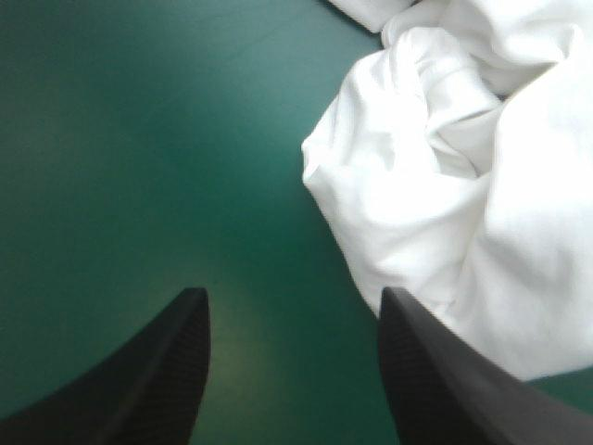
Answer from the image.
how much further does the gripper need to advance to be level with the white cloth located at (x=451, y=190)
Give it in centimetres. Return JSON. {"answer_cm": 7.6}
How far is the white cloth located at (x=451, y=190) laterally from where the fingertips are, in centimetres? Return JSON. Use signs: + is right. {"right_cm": 6.4}
